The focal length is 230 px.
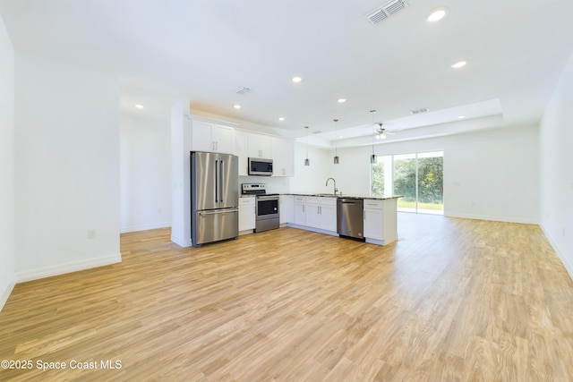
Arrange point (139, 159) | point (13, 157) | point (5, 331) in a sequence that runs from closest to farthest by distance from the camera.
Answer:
point (5, 331)
point (13, 157)
point (139, 159)

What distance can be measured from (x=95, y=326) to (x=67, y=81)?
10.8 feet

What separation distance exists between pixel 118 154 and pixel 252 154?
2.92m

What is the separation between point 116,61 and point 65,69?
823mm

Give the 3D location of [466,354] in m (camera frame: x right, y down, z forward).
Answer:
(1.30, 1.19, 1.66)

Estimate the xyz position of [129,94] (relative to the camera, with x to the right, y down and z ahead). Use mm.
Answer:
(-2908, -1790, 4223)

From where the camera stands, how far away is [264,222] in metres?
5.87

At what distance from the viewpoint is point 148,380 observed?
144cm

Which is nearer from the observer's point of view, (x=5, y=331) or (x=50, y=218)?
(x=5, y=331)

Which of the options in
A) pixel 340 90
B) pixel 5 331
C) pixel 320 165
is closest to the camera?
pixel 5 331

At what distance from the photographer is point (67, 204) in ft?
10.6

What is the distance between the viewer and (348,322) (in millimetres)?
2043

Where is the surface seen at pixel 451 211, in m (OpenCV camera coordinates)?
(5.67, 0.71, 7.84)

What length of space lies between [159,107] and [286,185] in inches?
156

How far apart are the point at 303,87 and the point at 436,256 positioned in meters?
3.64

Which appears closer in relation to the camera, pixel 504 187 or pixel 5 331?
pixel 5 331

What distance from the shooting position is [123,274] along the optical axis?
10.3ft

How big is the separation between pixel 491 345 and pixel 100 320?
3286 mm

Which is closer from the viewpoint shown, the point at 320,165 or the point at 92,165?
the point at 92,165

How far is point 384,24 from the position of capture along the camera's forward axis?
7.62 ft

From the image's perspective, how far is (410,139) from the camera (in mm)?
8375

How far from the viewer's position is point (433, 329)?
76.6 inches

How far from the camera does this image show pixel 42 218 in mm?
3053
